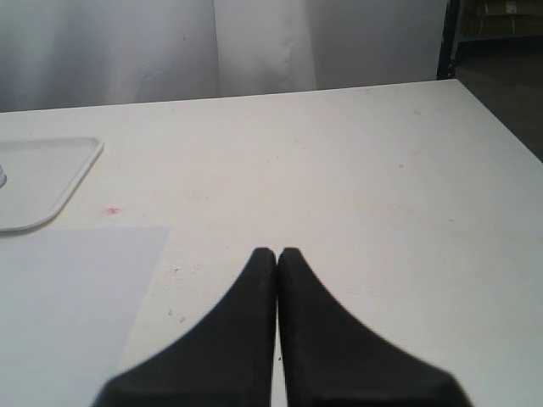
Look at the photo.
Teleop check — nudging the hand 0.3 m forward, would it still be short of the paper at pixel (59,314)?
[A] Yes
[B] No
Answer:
[B]
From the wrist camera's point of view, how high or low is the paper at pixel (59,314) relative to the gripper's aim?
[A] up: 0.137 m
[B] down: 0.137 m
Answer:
[B]
